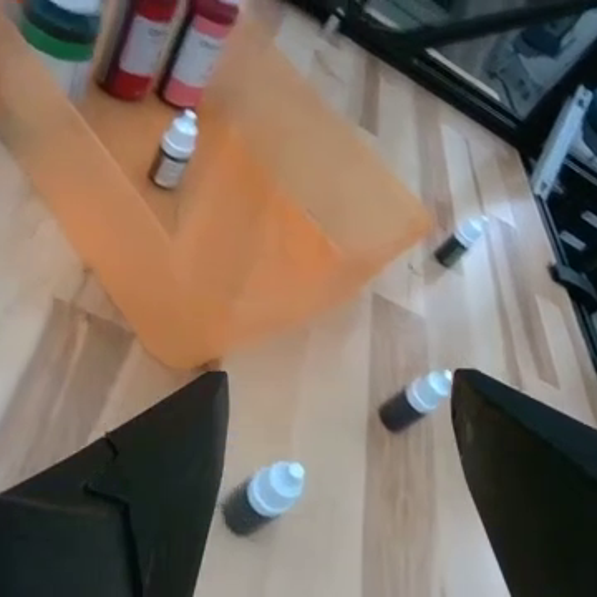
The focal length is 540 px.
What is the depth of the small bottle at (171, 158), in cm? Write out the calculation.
Actual span ≈ 4.9 cm
Endpoints: (159, 186), (192, 112)
Span in the image = √((192 - 159)² + (186 - 112)²) = 81 px
Distance from the camera = focal length × actual span / span in the image = 540 × 4.9 / 81 = 32.7 cm
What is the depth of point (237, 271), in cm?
32.4
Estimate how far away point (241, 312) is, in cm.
22.6
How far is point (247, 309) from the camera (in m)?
0.226
